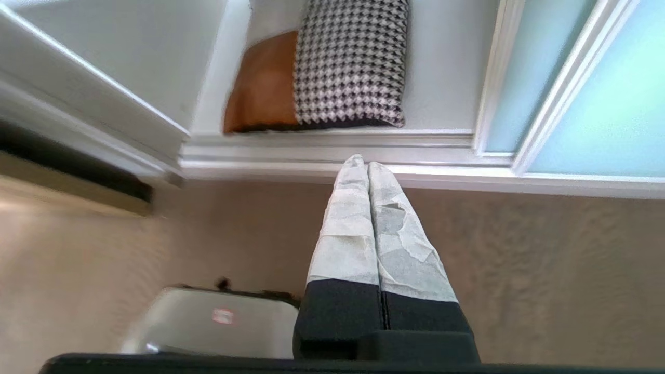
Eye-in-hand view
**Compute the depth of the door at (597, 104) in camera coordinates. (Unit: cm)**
40.5

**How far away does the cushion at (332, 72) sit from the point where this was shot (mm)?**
684

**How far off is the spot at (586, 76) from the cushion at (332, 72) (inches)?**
17.5

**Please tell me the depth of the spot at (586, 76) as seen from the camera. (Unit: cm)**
35.4

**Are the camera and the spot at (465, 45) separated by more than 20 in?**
yep

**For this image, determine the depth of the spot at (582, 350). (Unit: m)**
0.609

